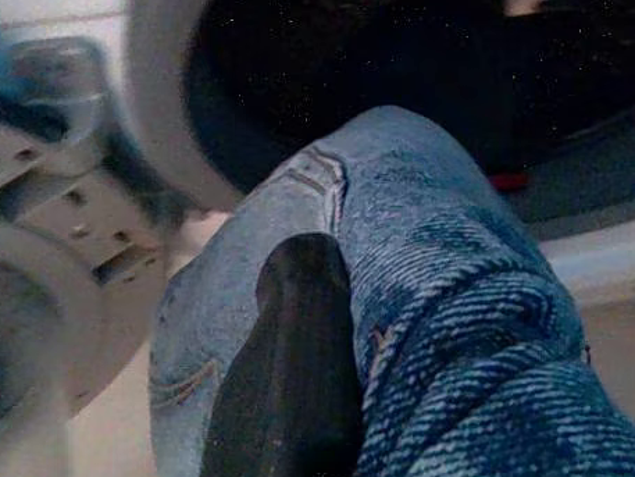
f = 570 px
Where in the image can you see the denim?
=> (467, 310)
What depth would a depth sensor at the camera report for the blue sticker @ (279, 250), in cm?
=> This photo doesn't show any blue sticker.
